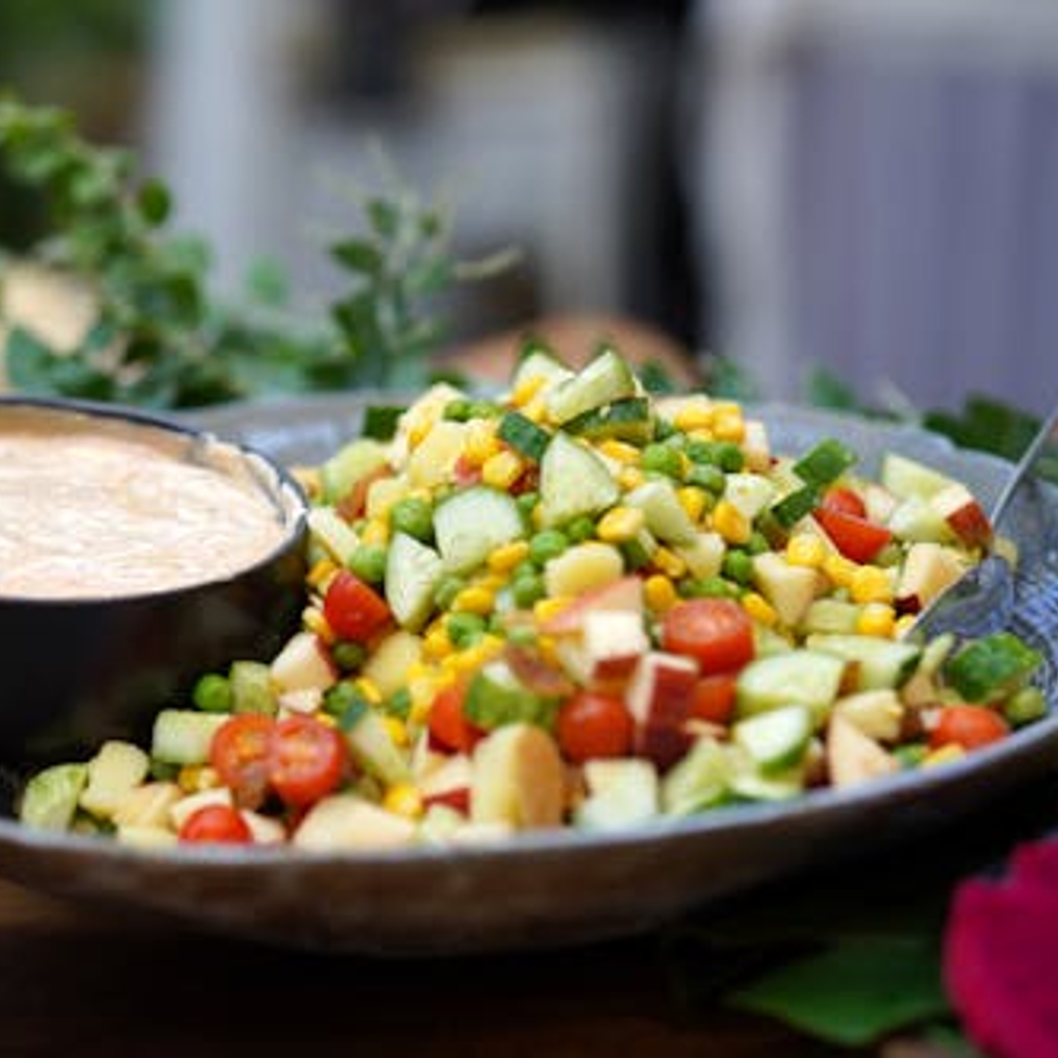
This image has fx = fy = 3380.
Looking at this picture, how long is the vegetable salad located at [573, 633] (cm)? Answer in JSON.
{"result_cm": 25.9}
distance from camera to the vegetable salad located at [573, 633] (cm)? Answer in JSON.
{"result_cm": 85.1}
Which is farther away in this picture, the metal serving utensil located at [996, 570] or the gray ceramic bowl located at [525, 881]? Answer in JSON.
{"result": "metal serving utensil"}
